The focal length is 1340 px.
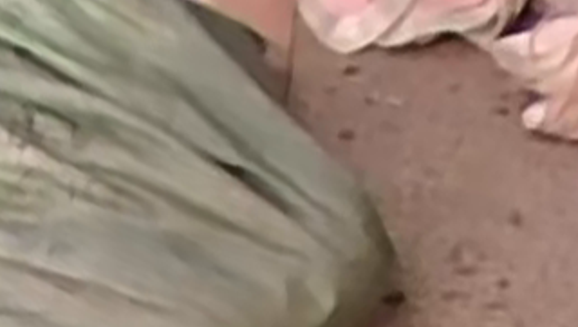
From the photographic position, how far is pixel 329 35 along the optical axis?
2.027m

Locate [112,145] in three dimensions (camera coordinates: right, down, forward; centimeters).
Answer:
(-17.8, -1.8, 135.9)

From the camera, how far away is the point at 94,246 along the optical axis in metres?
1.287

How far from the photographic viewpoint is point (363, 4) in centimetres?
205.6

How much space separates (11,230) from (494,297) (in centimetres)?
54.1

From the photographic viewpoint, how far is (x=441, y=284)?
1.519 metres

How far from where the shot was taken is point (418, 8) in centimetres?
202.4

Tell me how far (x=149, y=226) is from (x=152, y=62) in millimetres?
239

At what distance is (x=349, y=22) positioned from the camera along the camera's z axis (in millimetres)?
2051

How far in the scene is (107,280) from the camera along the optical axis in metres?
1.242

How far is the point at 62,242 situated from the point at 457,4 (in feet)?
3.157

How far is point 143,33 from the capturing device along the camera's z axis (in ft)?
4.899

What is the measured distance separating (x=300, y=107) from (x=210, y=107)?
50.2 centimetres

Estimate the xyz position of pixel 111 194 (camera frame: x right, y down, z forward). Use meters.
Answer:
(-0.177, 0.031, 1.339)

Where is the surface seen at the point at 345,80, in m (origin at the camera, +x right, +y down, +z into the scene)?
(0.081, -0.118, 1.918)

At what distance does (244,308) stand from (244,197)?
13.2 cm

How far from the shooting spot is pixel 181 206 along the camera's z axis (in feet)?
4.331

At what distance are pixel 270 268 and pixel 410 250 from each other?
33.9cm
